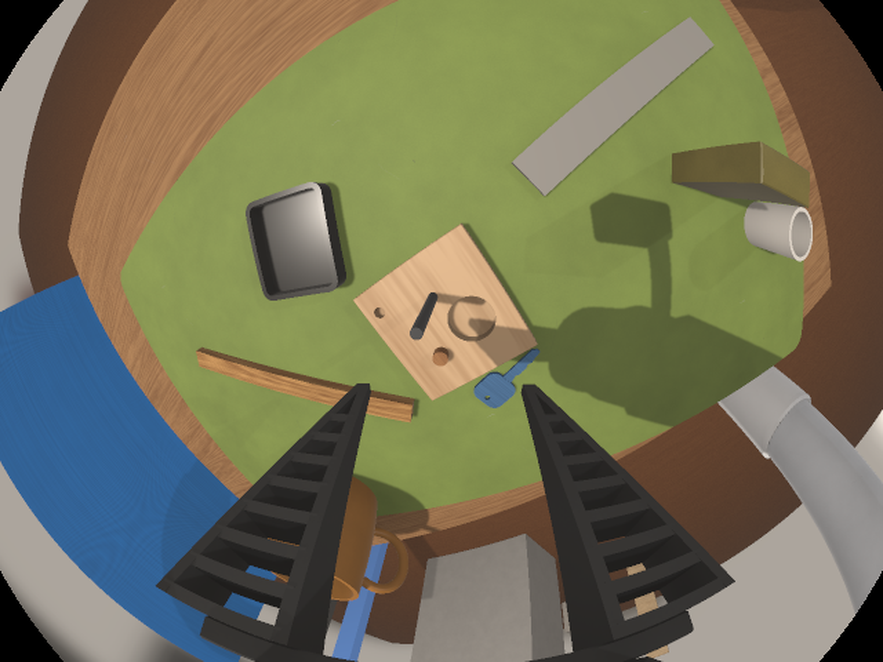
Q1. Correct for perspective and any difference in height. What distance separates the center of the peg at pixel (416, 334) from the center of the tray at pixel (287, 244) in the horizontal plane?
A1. 4 in

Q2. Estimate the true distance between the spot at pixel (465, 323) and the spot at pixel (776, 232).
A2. 9 in

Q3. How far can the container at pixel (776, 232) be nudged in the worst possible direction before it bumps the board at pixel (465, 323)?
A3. 7 in

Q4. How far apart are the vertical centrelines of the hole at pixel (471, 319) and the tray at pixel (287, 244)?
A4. 5 in

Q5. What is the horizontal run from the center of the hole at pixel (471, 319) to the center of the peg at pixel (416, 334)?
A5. 1 in

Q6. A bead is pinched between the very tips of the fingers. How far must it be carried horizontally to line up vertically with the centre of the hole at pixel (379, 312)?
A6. 2 in

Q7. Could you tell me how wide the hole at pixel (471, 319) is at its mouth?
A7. 1 in

